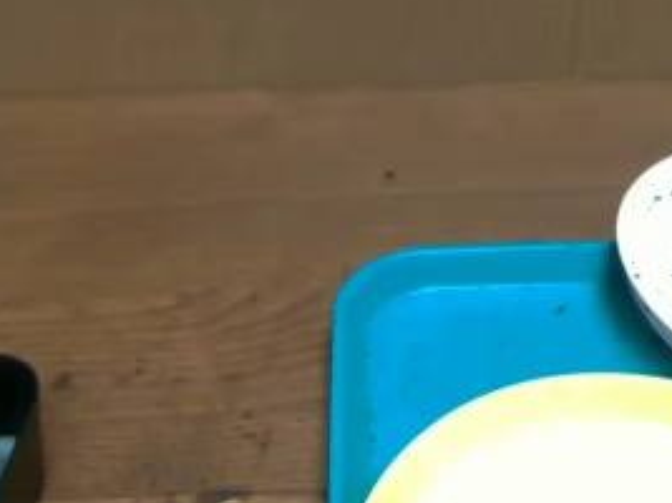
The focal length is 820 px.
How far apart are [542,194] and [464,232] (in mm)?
62

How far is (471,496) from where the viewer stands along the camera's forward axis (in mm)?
288

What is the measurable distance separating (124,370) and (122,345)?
0.055 feet

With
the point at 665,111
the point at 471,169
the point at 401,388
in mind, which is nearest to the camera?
the point at 401,388

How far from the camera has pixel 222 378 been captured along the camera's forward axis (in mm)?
357

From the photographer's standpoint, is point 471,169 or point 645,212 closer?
point 645,212

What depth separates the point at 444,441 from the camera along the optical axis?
293 millimetres

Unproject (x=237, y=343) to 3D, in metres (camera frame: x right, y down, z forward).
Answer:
(-0.044, 0.041, 0.375)

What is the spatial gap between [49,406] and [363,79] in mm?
359

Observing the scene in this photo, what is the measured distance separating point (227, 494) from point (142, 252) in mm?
172

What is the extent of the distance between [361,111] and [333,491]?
0.335 meters

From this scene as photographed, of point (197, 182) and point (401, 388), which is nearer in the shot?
point (401, 388)

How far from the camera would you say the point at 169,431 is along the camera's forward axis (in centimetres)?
33.4

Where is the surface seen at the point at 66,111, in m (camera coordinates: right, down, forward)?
(-0.194, -0.102, 0.598)

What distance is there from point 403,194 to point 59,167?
222mm

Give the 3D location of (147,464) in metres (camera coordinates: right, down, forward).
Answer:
(-0.071, 0.080, 0.321)

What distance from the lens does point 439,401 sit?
0.333 m

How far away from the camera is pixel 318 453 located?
1.048ft

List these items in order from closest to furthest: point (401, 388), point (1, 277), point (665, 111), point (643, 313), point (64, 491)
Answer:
point (64, 491), point (401, 388), point (643, 313), point (1, 277), point (665, 111)

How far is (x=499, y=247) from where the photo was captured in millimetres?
400

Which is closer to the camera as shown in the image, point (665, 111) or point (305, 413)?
point (305, 413)

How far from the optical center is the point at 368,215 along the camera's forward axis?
46.0cm

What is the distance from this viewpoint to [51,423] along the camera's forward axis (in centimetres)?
34.0
